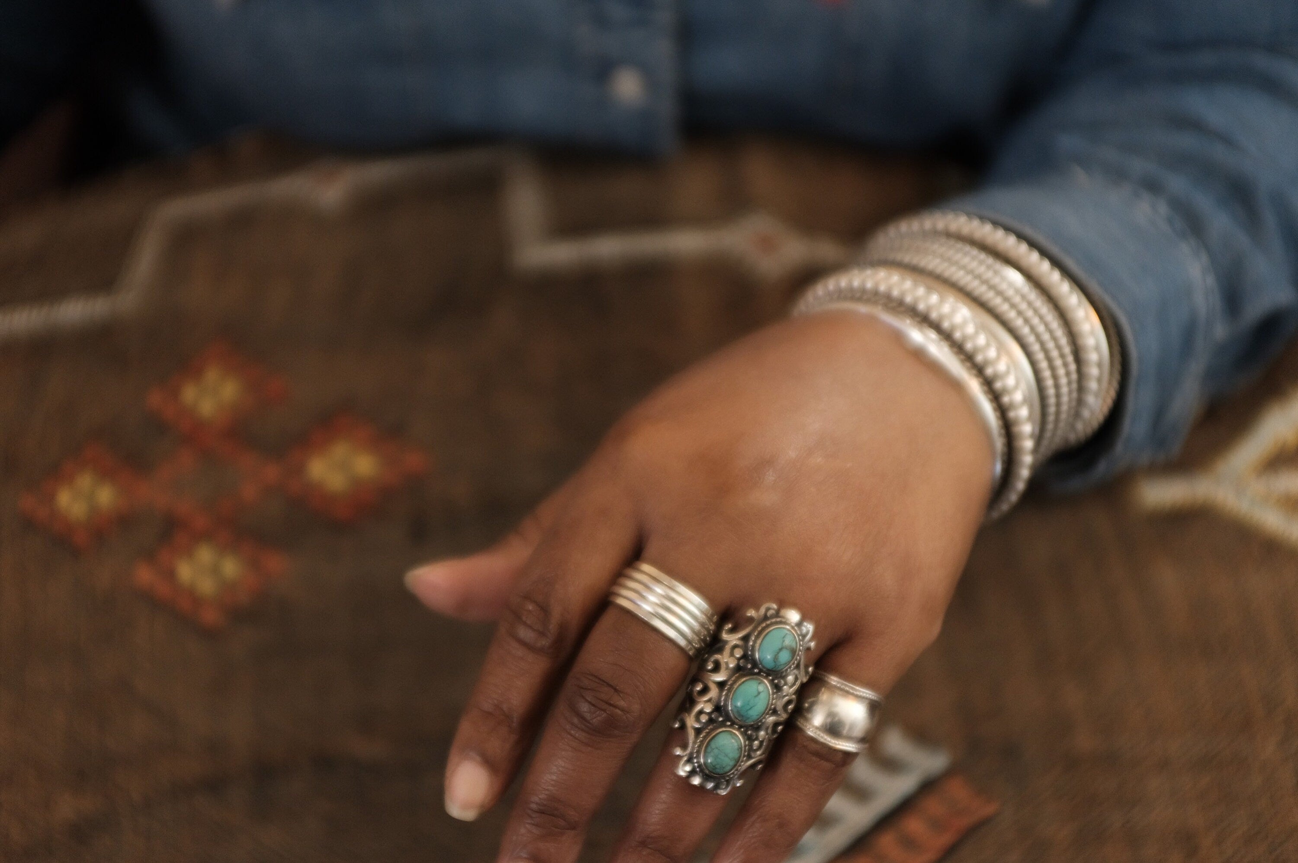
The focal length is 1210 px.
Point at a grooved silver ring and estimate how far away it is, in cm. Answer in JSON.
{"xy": [666, 606], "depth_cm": 23.3}
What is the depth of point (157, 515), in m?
0.321
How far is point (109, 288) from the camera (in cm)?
35.7
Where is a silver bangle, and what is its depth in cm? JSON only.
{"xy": [965, 340], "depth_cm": 26.2}
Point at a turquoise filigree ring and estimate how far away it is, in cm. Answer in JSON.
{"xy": [743, 696], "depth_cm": 23.0}
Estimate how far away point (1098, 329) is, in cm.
27.5
